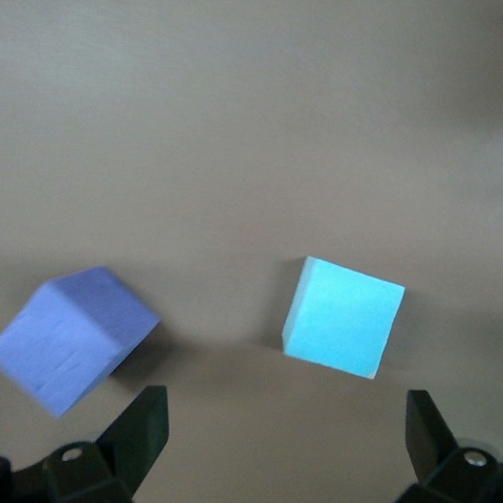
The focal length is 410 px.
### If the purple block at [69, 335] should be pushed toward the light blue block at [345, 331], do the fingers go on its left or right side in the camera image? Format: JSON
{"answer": "left"}

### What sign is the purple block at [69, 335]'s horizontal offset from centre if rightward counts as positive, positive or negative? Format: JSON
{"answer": "negative"}

